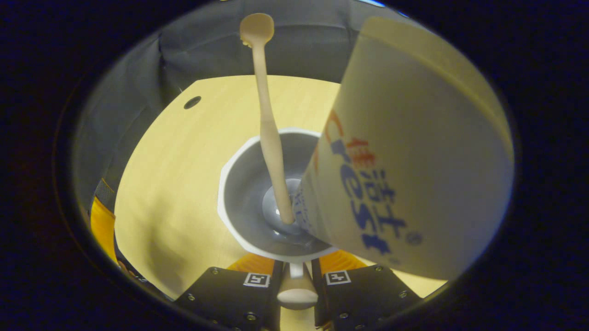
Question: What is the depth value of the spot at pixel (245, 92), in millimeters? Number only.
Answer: 281

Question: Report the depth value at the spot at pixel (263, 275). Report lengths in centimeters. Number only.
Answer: 6.3

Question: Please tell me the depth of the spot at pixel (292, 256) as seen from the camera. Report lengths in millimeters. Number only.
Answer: 61

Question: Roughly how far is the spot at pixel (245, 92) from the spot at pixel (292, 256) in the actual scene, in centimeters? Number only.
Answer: 35.1

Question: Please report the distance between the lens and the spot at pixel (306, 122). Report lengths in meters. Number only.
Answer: 0.237

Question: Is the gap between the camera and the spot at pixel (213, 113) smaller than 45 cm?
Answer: yes

